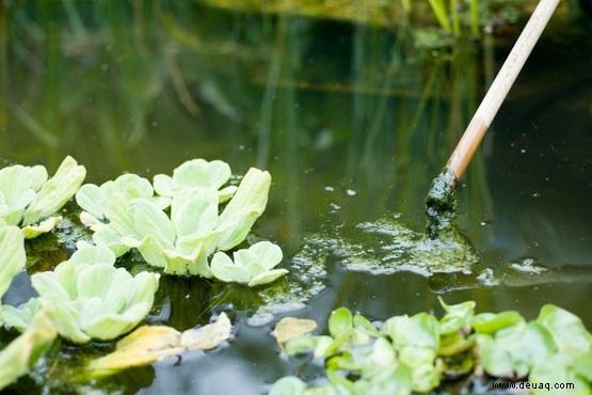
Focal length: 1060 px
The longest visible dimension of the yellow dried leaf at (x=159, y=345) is 11.0 centimeters.
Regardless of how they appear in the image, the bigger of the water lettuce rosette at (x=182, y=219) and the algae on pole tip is the water lettuce rosette.
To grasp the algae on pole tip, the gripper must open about 2.6 centimeters.
